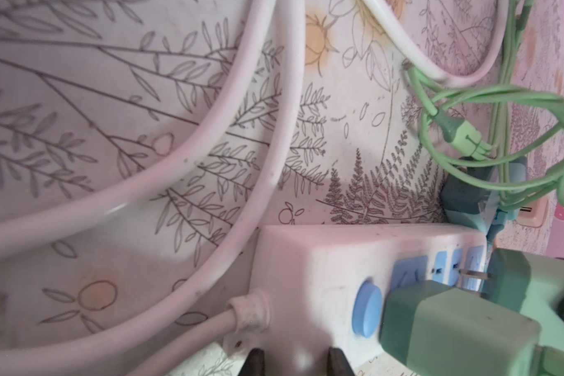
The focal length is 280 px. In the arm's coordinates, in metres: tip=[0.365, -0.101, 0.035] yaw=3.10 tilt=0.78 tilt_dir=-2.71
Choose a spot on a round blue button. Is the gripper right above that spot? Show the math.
Round blue button: at (368, 306)
Where the gripper would land: (299, 358)
Offset right in the picture ≈ 0.024 m
Offset up in the picture ≈ 0.013 m
Picture right, in the arm's axes = (cos(yaw), sin(yaw)) = (cos(3.10), sin(3.10)) = (-0.999, 0.042)
Picture up, in the arm's axes = (-sin(yaw), cos(yaw)) = (-0.042, -0.999)
Move = offset right * picture right + offset up * picture up = 0.024 * (-0.999, 0.042) + 0.013 * (-0.042, -0.999) = (-0.025, -0.012) m
New position = tip + move = (0.365, -0.101) + (-0.025, -0.012) = (0.340, -0.113) m
Distance to move = sqrt((-0.025)^2 + (-0.012)^2) = 0.028 m
Lined up (within 0.02 m)? 0.028 >= 0.02, so no
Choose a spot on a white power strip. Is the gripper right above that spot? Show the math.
White power strip: at (315, 263)
Where the gripper would land: (299, 358)
Offset right in the picture ≈ 0.000 m
Offset up in the picture ≈ 0.033 m
Picture right, in the arm's axes = (cos(yaw), sin(yaw)) = (cos(3.10), sin(3.10)) = (-0.999, 0.042)
Picture up, in the arm's axes = (-sin(yaw), cos(yaw)) = (-0.042, -0.999)
Move = offset right * picture right + offset up * picture up = 0.000 * (-0.999, 0.042) + 0.033 * (-0.042, -0.999) = (-0.001, -0.033) m
New position = tip + move = (0.365, -0.101) + (-0.001, -0.033) = (0.364, -0.134) m
Distance to move = sqrt((-0.001)^2 + (-0.033)^2) = 0.033 m
Lined up (within 0.02 m)? 0.033 >= 0.02, so no
